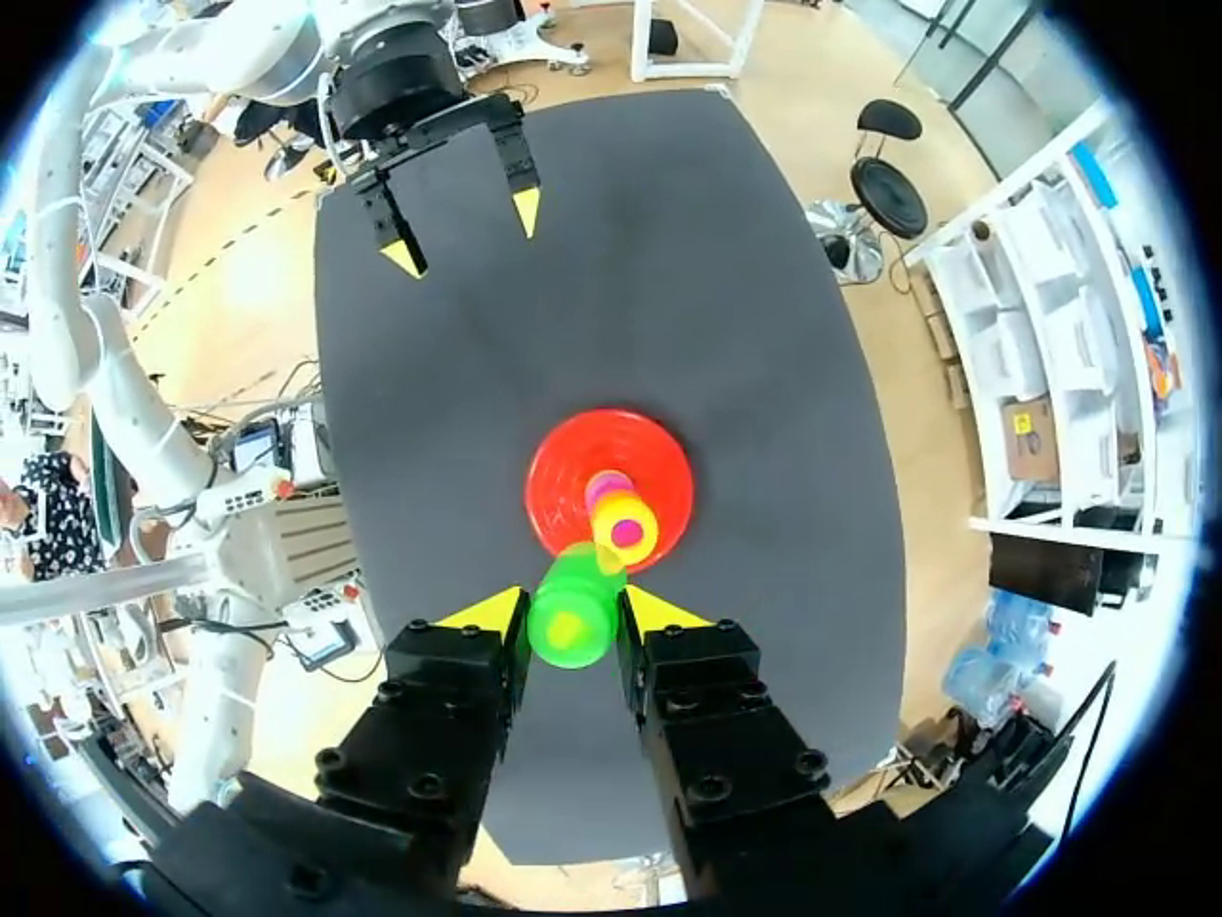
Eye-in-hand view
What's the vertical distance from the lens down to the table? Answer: 42.2 cm
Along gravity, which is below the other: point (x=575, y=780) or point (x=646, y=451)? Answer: point (x=575, y=780)
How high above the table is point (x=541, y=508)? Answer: 2.2 cm
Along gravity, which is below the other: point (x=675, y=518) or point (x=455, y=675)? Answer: point (x=675, y=518)
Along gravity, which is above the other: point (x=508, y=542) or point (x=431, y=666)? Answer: point (x=431, y=666)
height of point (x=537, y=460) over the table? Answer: 2.0 cm
